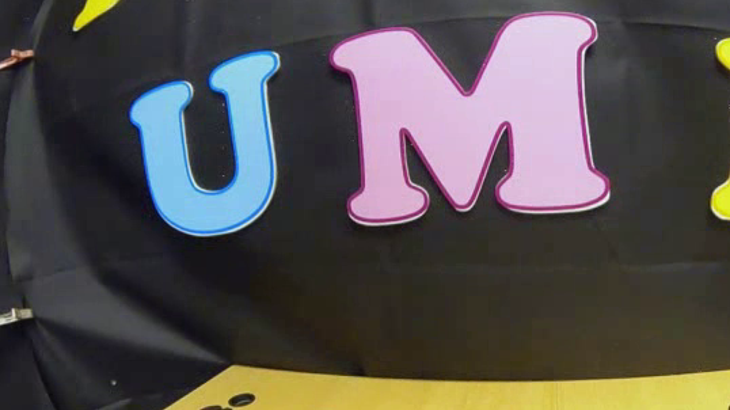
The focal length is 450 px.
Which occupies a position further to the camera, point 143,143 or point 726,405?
point 143,143

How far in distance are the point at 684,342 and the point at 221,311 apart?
811mm

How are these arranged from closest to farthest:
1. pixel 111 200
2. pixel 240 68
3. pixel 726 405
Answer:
pixel 726 405 → pixel 240 68 → pixel 111 200

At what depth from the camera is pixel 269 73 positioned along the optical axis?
639 millimetres

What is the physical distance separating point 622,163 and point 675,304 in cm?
25.1

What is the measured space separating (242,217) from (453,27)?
450mm

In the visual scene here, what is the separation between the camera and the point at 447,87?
557 mm

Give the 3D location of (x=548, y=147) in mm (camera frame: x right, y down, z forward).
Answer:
(232, -91, 526)

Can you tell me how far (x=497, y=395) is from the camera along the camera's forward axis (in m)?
0.594

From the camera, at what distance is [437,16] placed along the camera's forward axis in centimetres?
55.3

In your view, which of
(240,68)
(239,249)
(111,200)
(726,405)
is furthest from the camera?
(111,200)

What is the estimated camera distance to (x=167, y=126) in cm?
71.0

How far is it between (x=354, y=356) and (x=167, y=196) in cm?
46.8

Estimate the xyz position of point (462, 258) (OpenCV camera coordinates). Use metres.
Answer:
(0.136, 0.085, 0.596)

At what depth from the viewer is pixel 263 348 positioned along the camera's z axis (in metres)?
0.790

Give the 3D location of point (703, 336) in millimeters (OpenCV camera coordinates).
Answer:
(503, 209, 480)

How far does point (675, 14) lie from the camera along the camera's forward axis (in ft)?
1.429

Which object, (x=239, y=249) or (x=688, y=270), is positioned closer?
(x=688, y=270)

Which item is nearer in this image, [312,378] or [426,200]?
[426,200]

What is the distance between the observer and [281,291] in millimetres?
718

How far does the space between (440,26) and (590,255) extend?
1.371 ft

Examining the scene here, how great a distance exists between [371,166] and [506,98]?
0.691 feet

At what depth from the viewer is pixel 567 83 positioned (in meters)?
0.506
